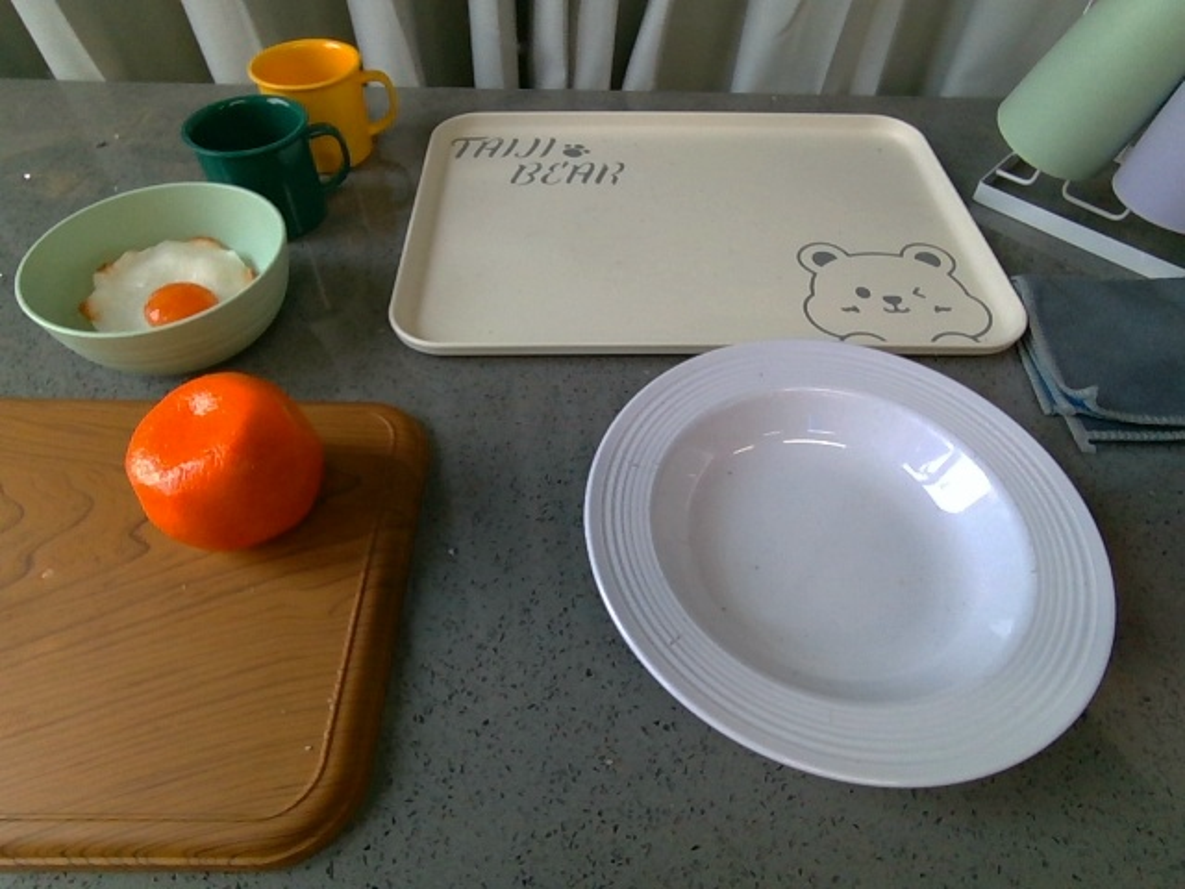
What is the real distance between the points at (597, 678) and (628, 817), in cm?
5.4
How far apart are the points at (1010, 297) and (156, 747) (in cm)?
51.3
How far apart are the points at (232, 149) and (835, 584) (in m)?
0.441
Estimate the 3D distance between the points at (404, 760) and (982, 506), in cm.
27.6
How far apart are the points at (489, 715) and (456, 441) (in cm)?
14.7
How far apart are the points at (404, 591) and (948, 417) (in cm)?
28.0
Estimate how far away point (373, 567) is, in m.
0.318
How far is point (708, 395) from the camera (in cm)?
36.0
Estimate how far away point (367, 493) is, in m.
0.345
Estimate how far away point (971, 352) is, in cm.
43.4
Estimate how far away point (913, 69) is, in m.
0.672
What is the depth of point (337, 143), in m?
0.506
